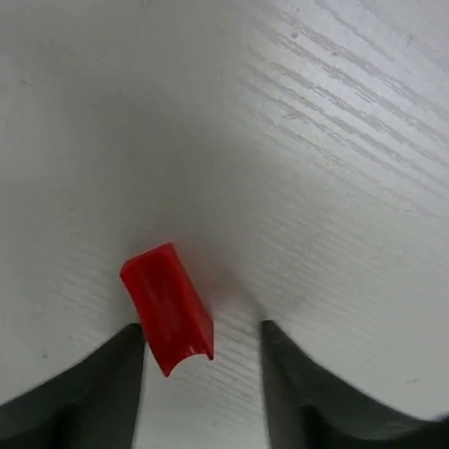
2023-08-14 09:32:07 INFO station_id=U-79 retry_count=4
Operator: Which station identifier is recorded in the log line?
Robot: U-79
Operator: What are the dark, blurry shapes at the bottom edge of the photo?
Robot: They appear to be the fingers of the gripper.
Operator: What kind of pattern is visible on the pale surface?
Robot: The pale surface shows a pattern of fine, streaky lines resembling wood grain.
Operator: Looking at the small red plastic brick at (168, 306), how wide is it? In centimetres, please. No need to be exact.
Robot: 2 centimetres.
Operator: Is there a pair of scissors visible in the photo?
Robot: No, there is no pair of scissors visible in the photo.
